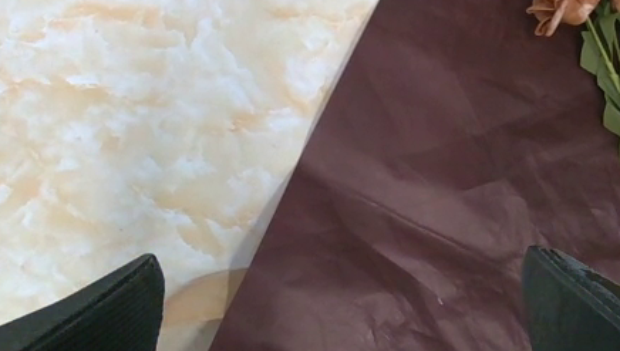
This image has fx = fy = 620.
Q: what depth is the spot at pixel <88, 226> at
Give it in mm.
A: 346 mm
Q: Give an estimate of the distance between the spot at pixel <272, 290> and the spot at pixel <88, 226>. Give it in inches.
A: 4.2 in
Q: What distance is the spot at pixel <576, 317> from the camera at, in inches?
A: 4.4 in
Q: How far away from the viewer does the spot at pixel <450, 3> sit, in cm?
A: 39.7 cm
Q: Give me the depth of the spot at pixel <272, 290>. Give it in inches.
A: 13.5 in
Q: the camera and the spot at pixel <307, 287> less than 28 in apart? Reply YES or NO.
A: YES
